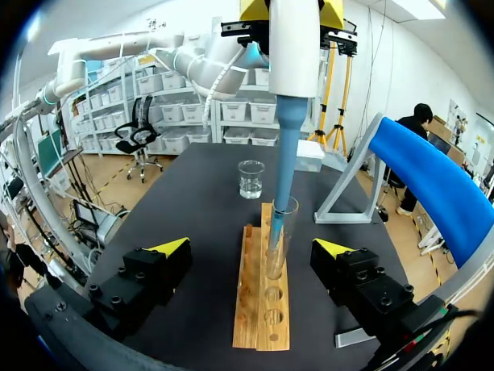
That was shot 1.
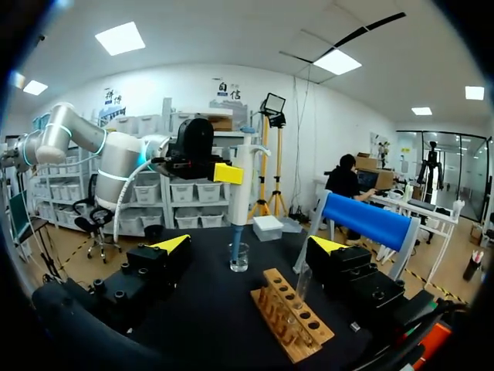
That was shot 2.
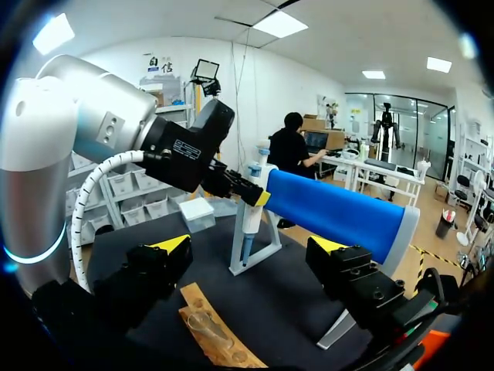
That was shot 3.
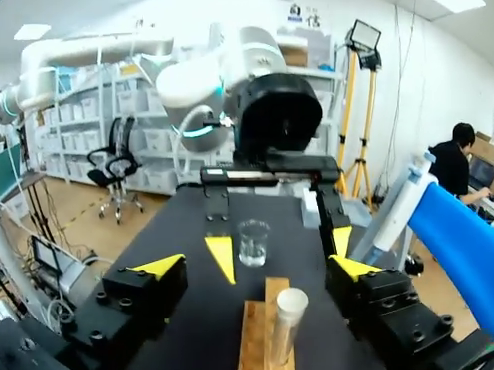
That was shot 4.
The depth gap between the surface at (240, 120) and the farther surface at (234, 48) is 94 mm.
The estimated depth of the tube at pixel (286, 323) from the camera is 130 mm.
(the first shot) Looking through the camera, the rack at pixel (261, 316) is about 148 mm away.
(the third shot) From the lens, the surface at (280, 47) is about 2303 mm away.
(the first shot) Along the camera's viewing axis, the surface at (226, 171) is 553 mm out.
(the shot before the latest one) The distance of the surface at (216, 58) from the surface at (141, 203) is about 2389 mm.
